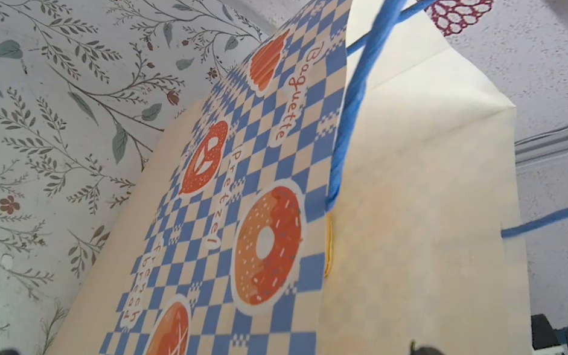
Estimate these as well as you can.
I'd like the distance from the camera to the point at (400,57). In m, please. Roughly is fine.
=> 0.28 m
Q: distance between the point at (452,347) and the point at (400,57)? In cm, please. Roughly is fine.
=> 17 cm
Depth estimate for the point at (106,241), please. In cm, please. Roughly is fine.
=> 35 cm
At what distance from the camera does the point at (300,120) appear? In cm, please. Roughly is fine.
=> 19 cm
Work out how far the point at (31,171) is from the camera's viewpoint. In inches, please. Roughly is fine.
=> 13 in
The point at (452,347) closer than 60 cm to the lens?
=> Yes
